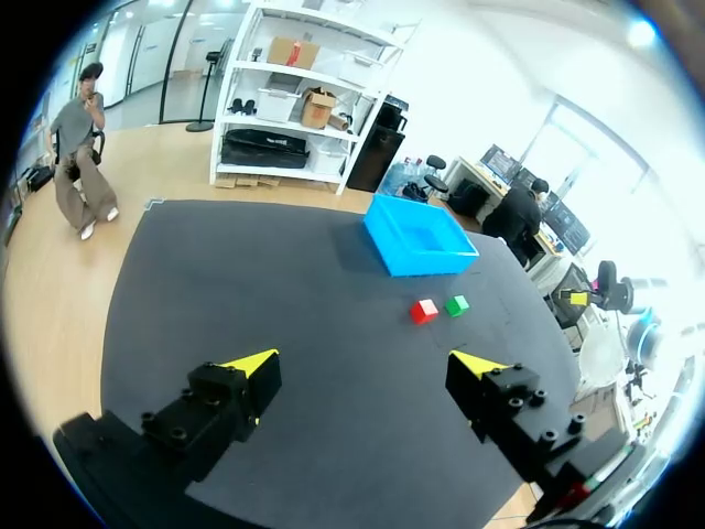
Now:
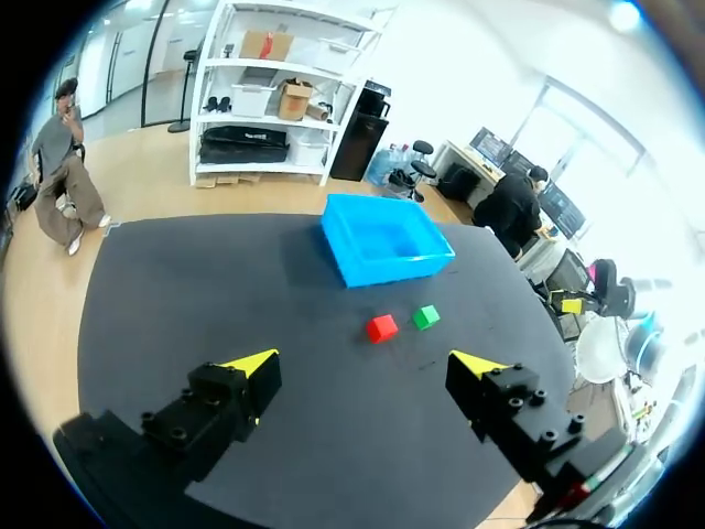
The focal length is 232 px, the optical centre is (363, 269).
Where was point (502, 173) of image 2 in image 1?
[509, 187]
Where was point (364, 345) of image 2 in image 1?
[409, 324]
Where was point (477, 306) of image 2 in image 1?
[496, 303]
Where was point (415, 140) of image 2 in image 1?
[429, 155]
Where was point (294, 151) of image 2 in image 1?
[314, 159]
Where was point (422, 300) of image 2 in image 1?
[451, 292]
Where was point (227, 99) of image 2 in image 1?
[252, 102]
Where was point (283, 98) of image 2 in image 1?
[307, 106]
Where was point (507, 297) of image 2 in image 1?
[519, 298]
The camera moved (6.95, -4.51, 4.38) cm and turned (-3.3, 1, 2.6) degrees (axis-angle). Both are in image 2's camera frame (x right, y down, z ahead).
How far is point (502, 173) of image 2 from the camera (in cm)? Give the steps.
Same point in image 1: (509, 187)
Lens distortion: too large to triangulate
Estimated depth ≈ 231.3 cm
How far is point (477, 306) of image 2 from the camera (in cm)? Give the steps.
Same point in image 1: (496, 303)
Lens distortion: too large to triangulate
Estimated depth ≈ 48.1 cm
